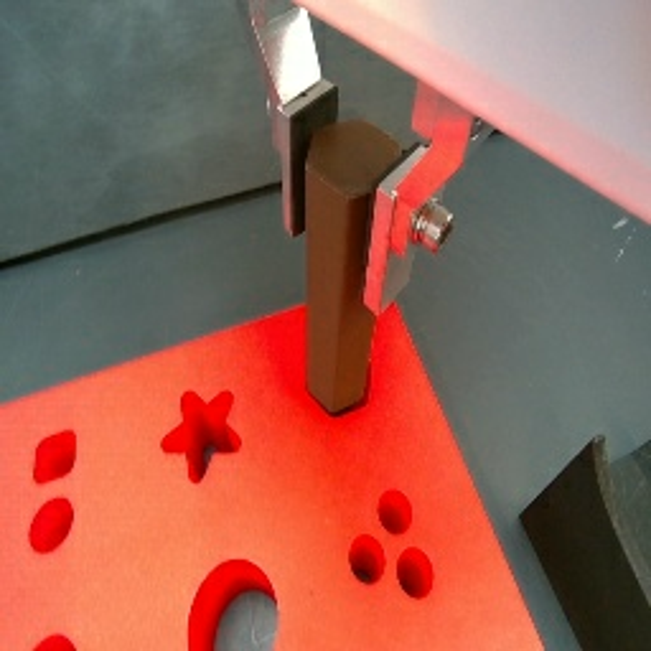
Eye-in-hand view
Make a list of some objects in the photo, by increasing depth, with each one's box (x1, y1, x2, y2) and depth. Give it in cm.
1. black curved block: [521, 437, 651, 651]; 17.4 cm
2. red shape sorting board: [0, 308, 542, 651]; 17.6 cm

